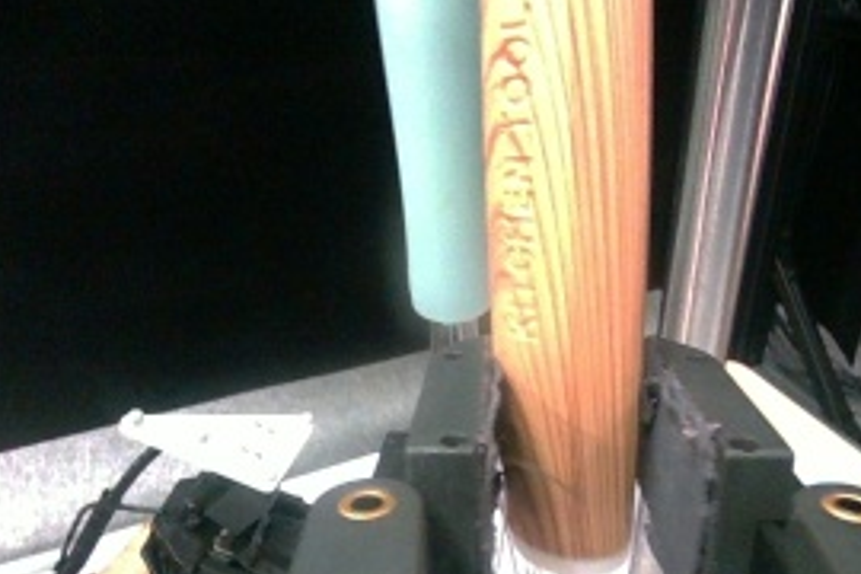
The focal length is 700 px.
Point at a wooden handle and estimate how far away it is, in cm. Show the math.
Pixel: (566, 272)
Opposite edges: (489, 280), (645, 280)
Size in pixels = 645 - 489 = 156 px
Physical size ≈ 2.1 cm
Distance = focal length * physical size / size in pixels = 700 * 2.1 / 156 = 9.4 cm
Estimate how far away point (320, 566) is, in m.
0.062
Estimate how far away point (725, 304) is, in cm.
16.7
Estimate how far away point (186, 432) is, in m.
0.315
